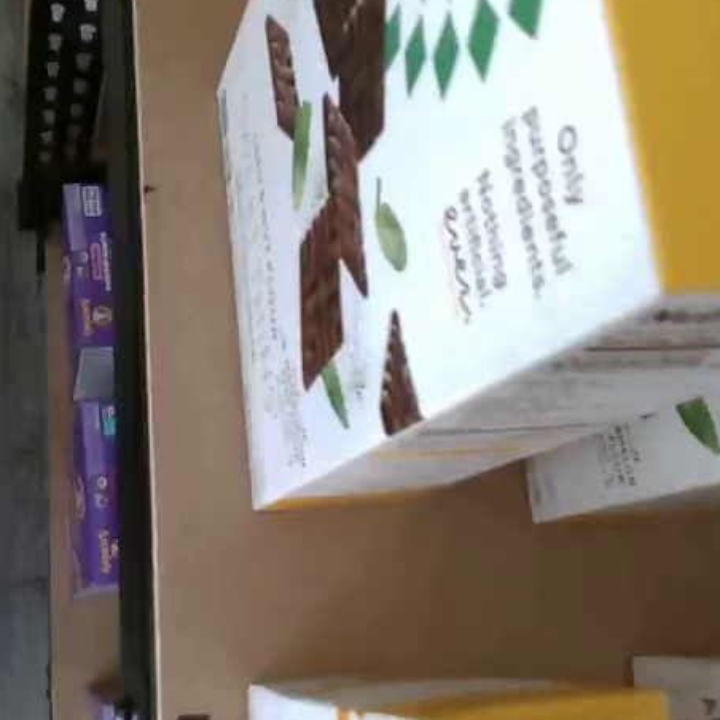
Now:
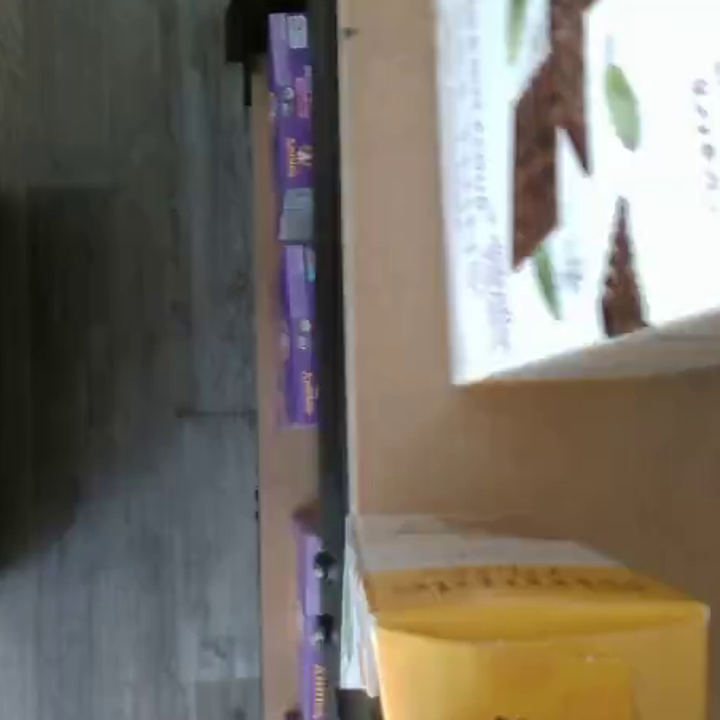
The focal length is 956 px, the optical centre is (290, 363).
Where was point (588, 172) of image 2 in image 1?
[365, 294]
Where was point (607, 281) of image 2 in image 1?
[385, 385]
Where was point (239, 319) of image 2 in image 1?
[31, 483]
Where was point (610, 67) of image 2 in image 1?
[380, 204]
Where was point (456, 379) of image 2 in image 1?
[257, 504]
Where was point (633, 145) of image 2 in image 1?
[400, 267]
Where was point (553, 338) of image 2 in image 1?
[342, 446]
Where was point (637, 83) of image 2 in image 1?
[402, 215]
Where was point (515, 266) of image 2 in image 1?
[306, 386]
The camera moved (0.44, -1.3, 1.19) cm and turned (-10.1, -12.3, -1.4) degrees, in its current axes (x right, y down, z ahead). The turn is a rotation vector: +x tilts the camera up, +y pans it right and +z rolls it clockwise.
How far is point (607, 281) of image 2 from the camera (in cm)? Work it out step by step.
In image 1: (385, 385)
Lens distortion: small
Corrected for the turn = (385, 385) rotated by (10.1, 12.3, 1.4) degrees = (605, 217)
Parallax in y = 217 - 281 = -64 px
Pixels from centre = 217 - 363 = -146 px
Depth = (focal length × move down - pixels from centre × move ahead) / parallax = (956 × (-1.3) - (-146) × 1.19) / (-64) = (-1242.8 - (-173.74)) / (-64) = -1069.06 / (-64) = 16.7 cm
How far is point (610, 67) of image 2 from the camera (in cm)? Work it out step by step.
In image 1: (380, 204)
Lens distortion: small
Corrected for the turn = (380, 204) rotated by (10.1, 12.3, 1.4) degrees = (612, 16)
Parallax in y = 16 - 67 = -51 px
Pixels from centre = 16 - 363 = -347 px
Depth = (focal length × move down - pixels from centre × move ahead) / parallax = (956 × (-1.3) - (-347) × 1.19) / (-51) = (-1242.8 - (-412.93)) / (-51) = -829.87 / (-51) = 16.3 cm
